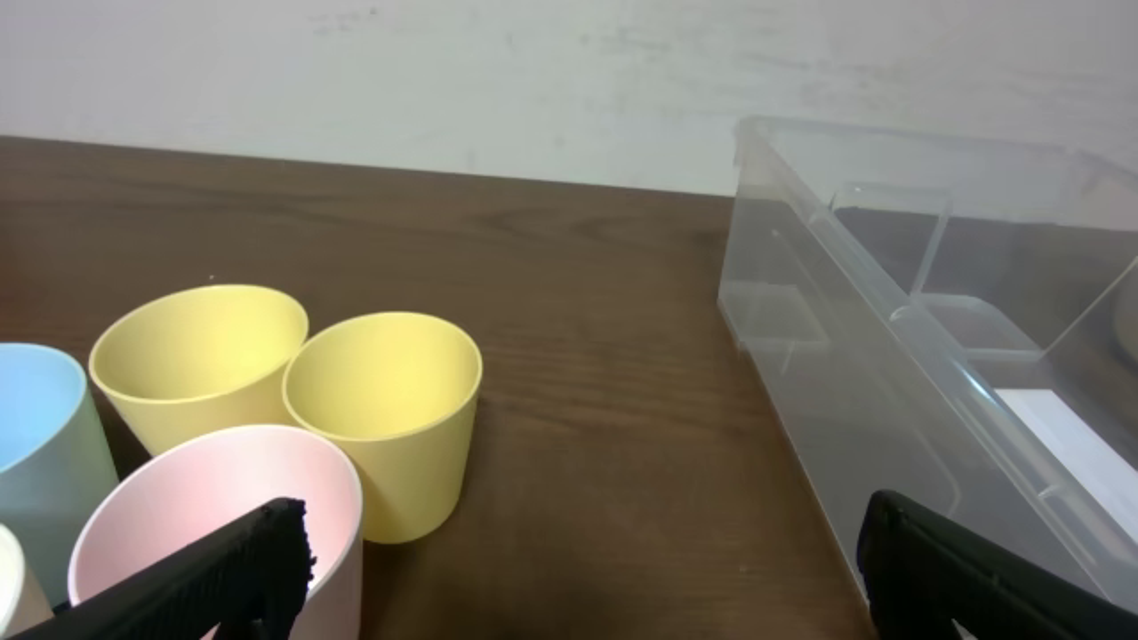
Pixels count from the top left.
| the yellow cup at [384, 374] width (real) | 6.3 centimeters. |
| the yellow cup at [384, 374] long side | 9.5 centimeters. |
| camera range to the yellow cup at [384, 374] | 27.4 centimeters. |
